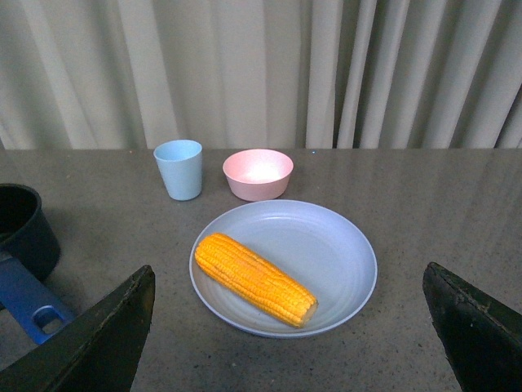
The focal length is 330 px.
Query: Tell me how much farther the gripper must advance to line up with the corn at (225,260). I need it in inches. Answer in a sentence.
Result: The forward distance from the fingertips along the approach axis to the corn at (225,260) is 8.4 inches.
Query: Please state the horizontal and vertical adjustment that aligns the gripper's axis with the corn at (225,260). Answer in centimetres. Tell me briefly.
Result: Go 5.0 centimetres left and 17.9 centimetres down.
